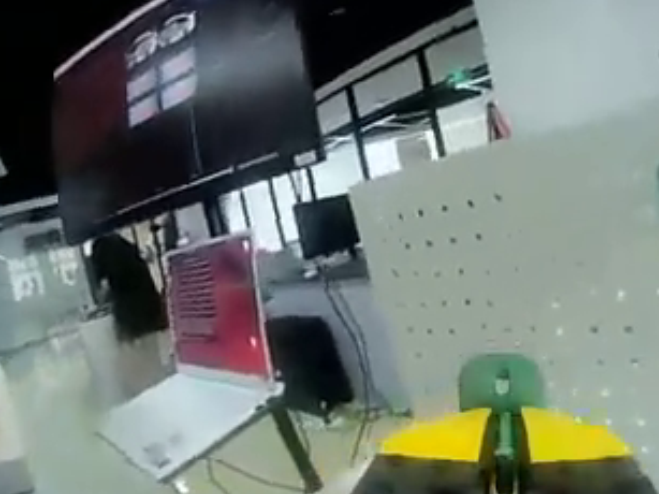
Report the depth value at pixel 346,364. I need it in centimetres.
275.5 cm

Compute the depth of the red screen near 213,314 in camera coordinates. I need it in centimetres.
79.6 cm

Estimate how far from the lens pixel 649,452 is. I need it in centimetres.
24.9 cm

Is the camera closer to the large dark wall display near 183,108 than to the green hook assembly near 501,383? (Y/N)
N

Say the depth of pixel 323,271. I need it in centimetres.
304.5 cm

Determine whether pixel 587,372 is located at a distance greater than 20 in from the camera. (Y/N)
N

